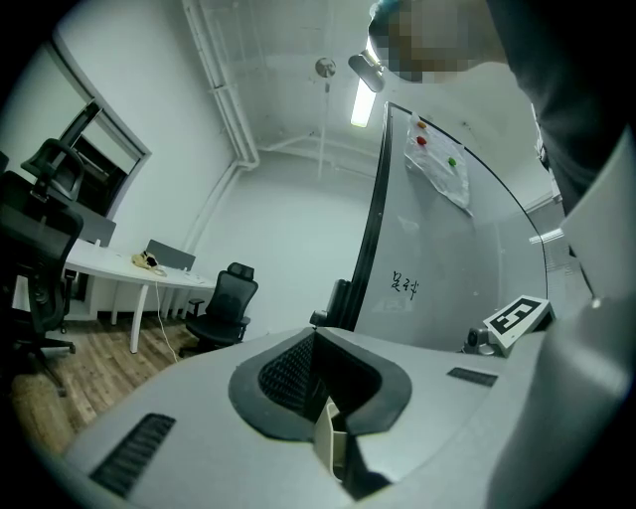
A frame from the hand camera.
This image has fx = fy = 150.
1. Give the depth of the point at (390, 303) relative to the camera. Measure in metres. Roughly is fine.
approximately 0.19 metres
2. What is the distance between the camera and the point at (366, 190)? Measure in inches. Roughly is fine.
approximately 91 inches
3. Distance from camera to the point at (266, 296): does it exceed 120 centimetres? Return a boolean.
true
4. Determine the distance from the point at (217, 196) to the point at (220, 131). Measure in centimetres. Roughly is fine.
approximately 98 centimetres
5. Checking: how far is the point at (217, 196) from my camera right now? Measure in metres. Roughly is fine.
approximately 2.03 metres
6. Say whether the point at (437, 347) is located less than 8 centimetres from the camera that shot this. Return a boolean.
false
